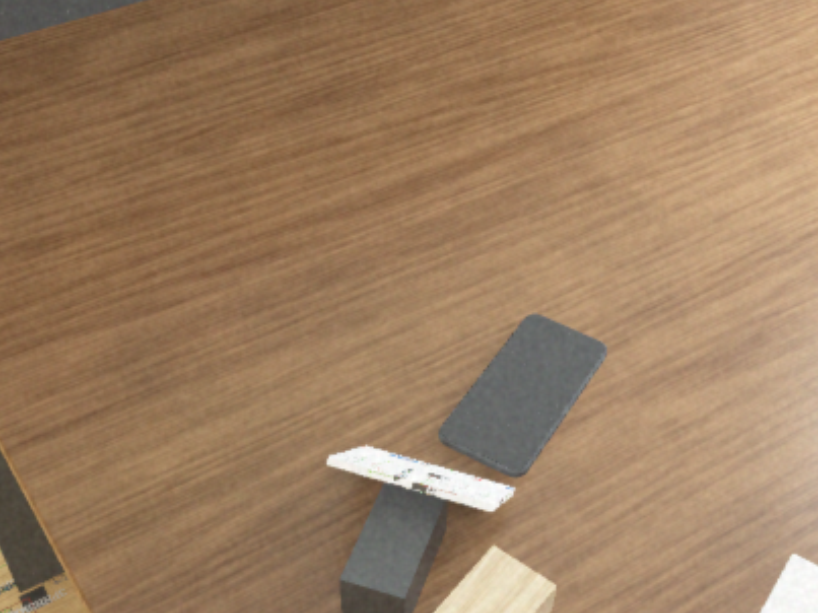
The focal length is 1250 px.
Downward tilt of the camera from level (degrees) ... 46 deg
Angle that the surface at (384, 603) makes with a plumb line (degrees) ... 1 deg
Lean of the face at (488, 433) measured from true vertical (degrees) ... 90 deg
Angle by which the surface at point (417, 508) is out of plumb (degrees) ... 90 deg
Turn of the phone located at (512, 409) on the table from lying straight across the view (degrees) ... 58 deg
